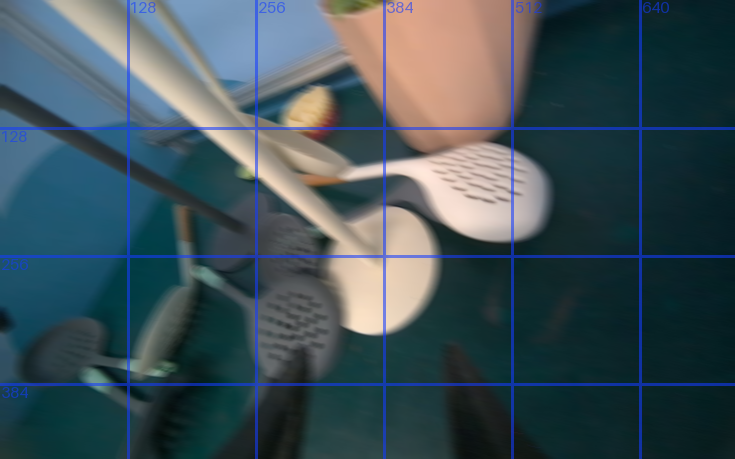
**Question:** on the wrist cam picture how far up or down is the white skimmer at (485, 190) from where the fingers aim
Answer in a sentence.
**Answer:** In the gripper frame, the white skimmer at (485, 190)'s up/down displacement from the approach line is 0.004 metres up.

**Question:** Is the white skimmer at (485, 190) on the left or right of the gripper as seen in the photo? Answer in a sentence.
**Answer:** To center on the white skimmer at (485, 190), the arm must translate right.

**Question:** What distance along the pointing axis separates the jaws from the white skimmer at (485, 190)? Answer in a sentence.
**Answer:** Along the tool axis, the white skimmer at (485, 190) sits beyond the tool tip by 0.152 metres.

